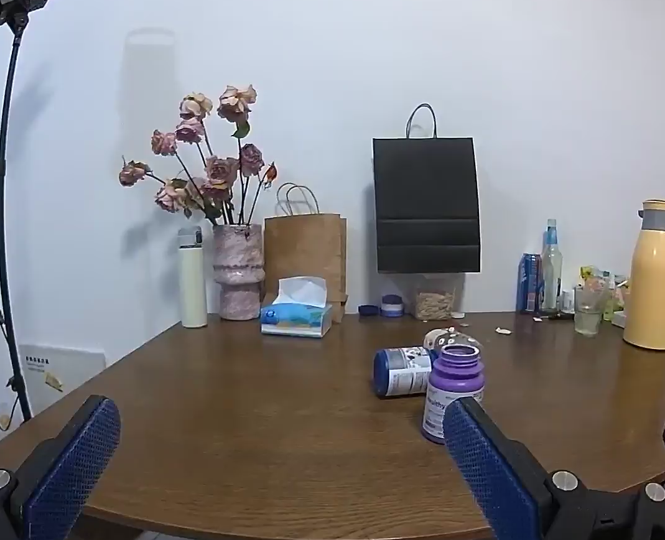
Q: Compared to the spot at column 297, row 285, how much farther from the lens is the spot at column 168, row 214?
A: 15.4 cm
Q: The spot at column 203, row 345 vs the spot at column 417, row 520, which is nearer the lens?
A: the spot at column 417, row 520
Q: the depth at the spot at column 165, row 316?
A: 103.8 cm
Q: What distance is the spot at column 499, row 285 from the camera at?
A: 101.7 cm
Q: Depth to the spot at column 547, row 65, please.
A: 93.3 cm
